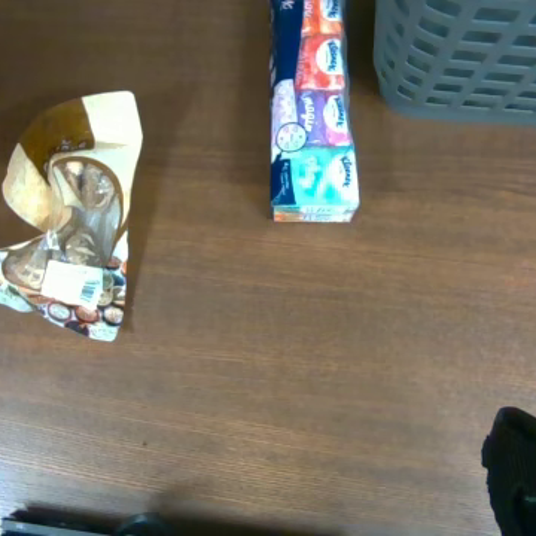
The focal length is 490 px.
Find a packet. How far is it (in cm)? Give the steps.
Pixel: (55, 276)
Edges: (29, 311), (106, 93)
Apparent size = sqrt((106 - 29)^2 + (311 - 93)^2) = 231 px
Real size ≈ 19.9 cm
Distance from the camera = focal length * real size / apparent size = 490 * 19.9 / 231 = 42.2 cm
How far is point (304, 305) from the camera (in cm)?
43.5
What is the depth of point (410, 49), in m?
0.37
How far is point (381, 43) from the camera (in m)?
0.41
